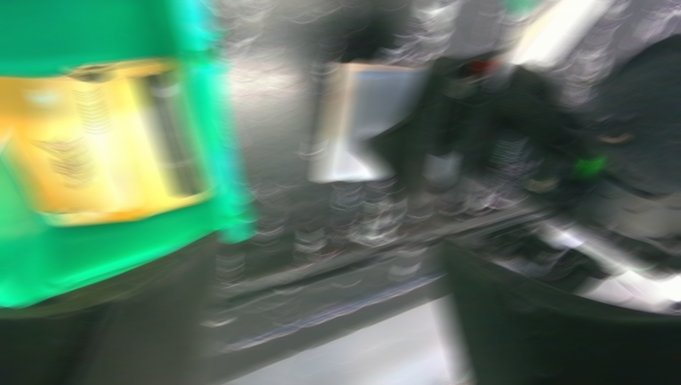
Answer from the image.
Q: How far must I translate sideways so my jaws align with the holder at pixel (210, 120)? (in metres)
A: 0.056 meters to the left
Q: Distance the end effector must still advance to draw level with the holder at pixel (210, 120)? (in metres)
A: 0.050 meters
